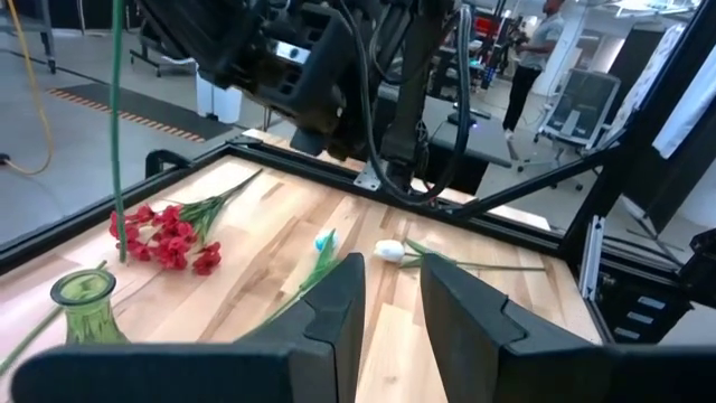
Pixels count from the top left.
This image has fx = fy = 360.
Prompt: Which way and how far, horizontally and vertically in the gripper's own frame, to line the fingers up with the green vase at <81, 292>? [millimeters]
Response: 202 millimeters to the left, 84 millimeters down

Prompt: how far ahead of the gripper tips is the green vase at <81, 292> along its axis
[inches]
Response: 4.4 inches

